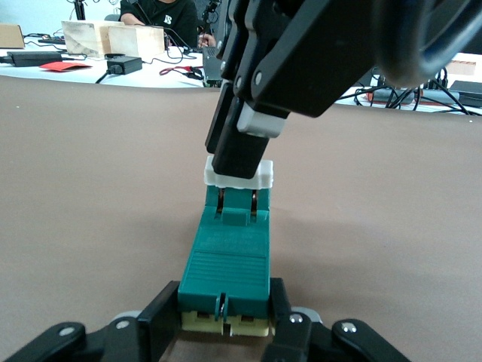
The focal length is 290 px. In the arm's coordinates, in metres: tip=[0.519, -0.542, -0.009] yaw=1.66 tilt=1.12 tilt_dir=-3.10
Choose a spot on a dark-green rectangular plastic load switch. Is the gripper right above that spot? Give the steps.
Dark-green rectangular plastic load switch: pixel (230, 260)
Spot straight below the gripper: (225, 294)
Error right in the picture: about 0.002 m
Error up in the picture: about -0.002 m
Picture right, in the arm's axes = (cos(yaw), sin(yaw)) = (cos(1.66), sin(1.66)) = (-0.089, 0.996)
Picture up, in the arm's axes = (-sin(yaw), cos(yaw)) = (-0.996, -0.089)
Move = error right * picture right + error up * picture up = 0.002 * (-0.089, 0.996) + (-0.002) * (-0.996, -0.089) = (0.002, 0.002) m
New position = tip + move = (0.519, -0.542) + (0.002, 0.002) = (0.521, -0.540) m
Length of the move = sqrt(0.002^2 + 0.002^2) = 0.003 m
Lined up (within 0.02 m)? 0.003 < 0.02, so yes
